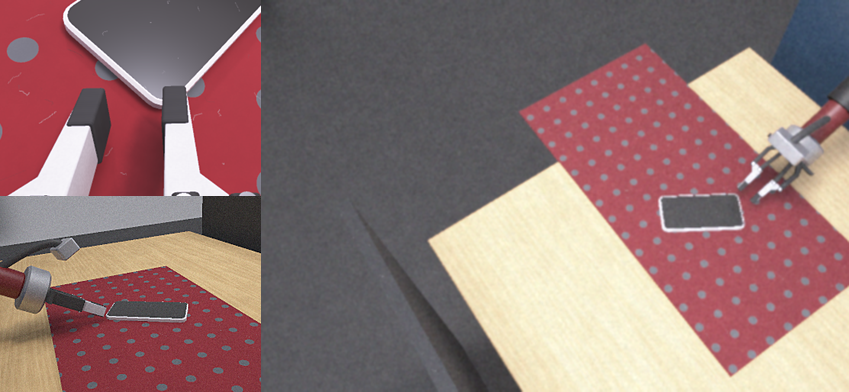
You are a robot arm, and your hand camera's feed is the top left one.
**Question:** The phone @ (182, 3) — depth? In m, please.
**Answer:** 0.150 metres.

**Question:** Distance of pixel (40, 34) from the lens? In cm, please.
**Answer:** 14.7 centimetres.

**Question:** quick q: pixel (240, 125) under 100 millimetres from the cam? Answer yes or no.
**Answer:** No.

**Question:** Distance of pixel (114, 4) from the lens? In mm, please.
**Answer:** 147 millimetres.

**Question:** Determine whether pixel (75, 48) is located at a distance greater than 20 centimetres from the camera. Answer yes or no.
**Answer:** No.

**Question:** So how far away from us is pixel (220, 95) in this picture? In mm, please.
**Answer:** 140 millimetres.

